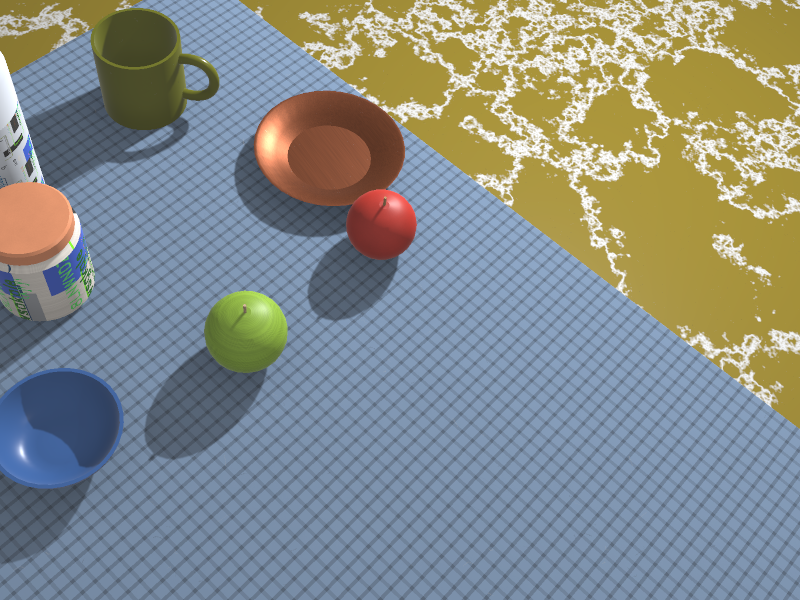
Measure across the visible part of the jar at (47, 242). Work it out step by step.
True size: about 11.5 cm
Edge pixels: (47, 185), (47, 320)
Size in the image = 320 - 185 = 135 px
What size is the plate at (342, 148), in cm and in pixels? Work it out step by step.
True size: about 14.5 cm
Edge pixels: (254, 148), (404, 148)
Size in the image = 404 - 254 = 150 px
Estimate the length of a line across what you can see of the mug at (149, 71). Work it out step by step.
True size: about 11.2 cm
Edge pixels: (112, 13), (178, 117)
Size in the image = sqrt((178 - 112)^2 + (117 - 13)^2) = 123 px
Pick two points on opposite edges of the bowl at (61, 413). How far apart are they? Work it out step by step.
True size: about 9.5 cm
Edge pixels: (61, 487), (62, 368)
Size in the image = sqrt((62 - 61)^2 + (487 - 368)^2) = 119 px
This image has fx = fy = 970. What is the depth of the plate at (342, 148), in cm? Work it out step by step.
Distance from the camera = focal length * true size / size in the image = 970 * 14.5 / 150 = 93.8 cm
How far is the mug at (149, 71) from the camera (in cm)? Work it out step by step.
Distance from the camera = focal length * true size / size in the image = 970 * 11.2 / 123 = 88.3 cm
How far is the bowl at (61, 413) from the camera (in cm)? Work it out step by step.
Distance from the camera = focal length * true size / size in the image = 970 * 9.5 / 119 = 77.4 cm
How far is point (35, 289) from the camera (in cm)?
77.8
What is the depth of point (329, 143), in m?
0.96
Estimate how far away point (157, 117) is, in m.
0.94
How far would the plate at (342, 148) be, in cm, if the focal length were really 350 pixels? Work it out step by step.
Distance from the camera = focal length * true size / size in the image = 350 * 14.5 / 150 = 33.8 cm
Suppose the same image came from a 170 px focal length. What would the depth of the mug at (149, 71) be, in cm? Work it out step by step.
Distance from the camera = focal length * true size / size in the image = 170 * 11.2 / 123 = 15.5 cm
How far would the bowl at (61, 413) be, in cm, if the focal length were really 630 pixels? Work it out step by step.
Distance from the camera = focal length * true size / size in the image = 630 * 9.5 / 119 = 50.3 cm
